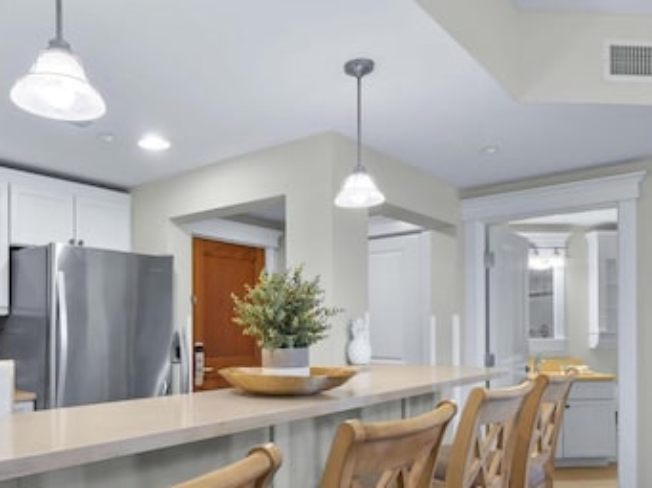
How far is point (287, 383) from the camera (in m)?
1.524
